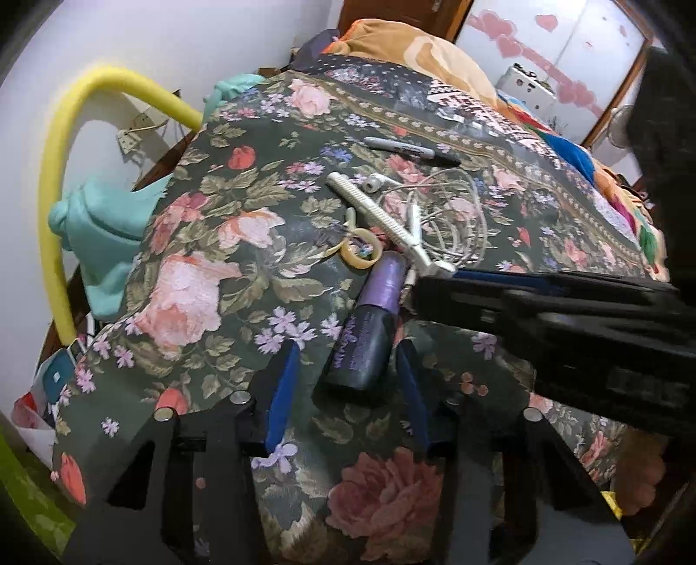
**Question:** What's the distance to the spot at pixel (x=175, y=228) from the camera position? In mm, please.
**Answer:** approx. 136 mm

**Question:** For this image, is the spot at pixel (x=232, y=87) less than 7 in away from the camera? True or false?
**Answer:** false

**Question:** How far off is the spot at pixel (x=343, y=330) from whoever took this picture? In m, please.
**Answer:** approx. 0.127 m

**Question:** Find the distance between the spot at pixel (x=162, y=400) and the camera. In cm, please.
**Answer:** approx. 9.4 cm

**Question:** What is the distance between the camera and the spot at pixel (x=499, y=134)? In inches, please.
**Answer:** approx. 12.2 in

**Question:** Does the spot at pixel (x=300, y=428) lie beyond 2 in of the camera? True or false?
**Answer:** true

